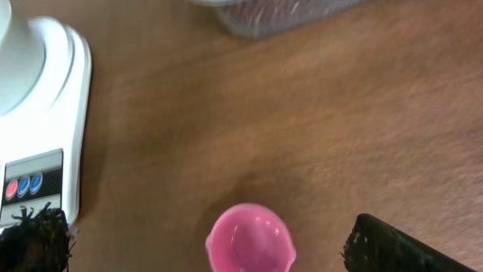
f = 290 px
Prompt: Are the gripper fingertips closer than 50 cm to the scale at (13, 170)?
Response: yes

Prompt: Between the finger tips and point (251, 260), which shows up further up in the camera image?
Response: the finger tips

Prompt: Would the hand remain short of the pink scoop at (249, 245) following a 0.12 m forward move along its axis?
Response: no

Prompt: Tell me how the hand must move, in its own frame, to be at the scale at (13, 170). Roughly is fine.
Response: left 18 cm, down 8 cm and forward 14 cm

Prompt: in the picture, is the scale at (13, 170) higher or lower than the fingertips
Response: higher

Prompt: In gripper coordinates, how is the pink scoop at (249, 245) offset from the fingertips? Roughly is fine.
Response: right 2 cm, down 7 cm and forward 5 cm

